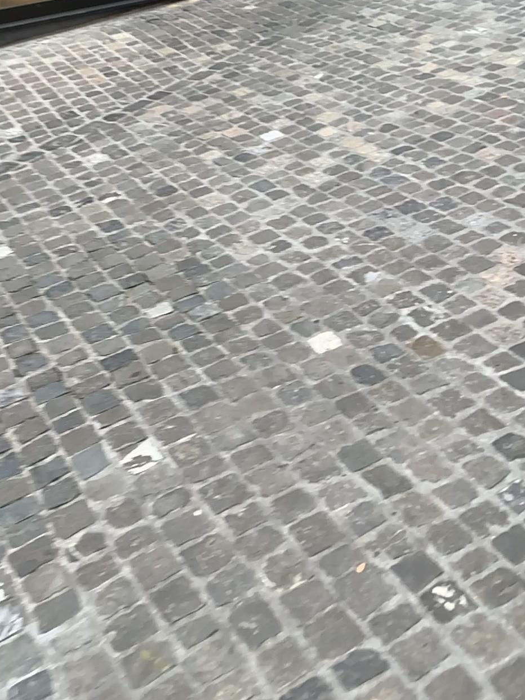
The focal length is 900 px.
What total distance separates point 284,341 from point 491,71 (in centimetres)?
245

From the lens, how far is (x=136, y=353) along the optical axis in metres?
2.73

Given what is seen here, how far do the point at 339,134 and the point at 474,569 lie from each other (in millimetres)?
2590

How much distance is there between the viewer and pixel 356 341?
2585 millimetres

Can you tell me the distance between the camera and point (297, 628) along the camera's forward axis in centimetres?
178

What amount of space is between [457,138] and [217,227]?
3.73 feet

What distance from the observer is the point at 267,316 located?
2.78 meters

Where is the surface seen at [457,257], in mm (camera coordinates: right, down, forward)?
(636, -302, 2902)

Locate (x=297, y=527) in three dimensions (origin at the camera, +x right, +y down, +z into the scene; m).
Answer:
(0.08, 0.39, 2.01)

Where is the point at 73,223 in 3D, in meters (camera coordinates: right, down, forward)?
(-0.77, -0.52, 3.67)

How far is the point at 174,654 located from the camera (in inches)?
70.0

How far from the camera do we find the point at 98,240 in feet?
11.4

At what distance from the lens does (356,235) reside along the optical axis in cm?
315

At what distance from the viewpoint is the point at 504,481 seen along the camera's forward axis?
2.02 metres

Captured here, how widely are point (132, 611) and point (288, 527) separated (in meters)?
0.37

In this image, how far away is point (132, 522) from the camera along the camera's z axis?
2.11m
